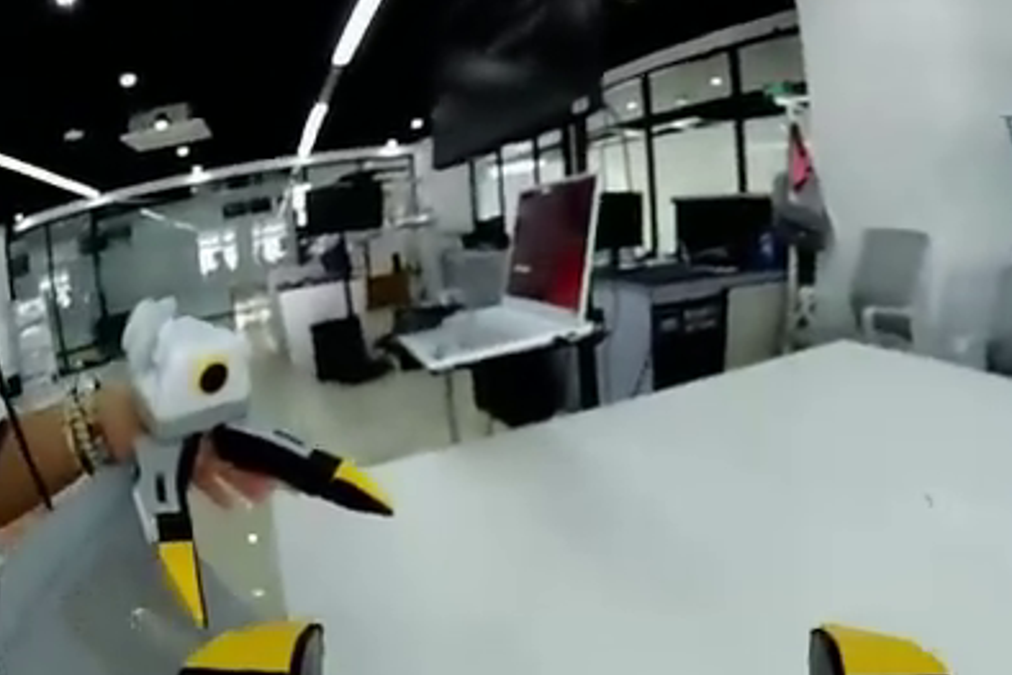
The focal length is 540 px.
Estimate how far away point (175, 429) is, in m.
0.254
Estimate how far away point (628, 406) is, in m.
0.826
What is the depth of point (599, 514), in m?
0.526
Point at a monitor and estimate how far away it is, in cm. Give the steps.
Pixel: (553, 234)
Edge pixels: (545, 302), (560, 180)
Size in the image = √((560 - 545)² + (302 - 180)²) = 123 px
Physical size ≈ 21.0 cm
Depth = focal length · physical size / size in the image = 540 · 21.0 / 123 = 92.2 cm
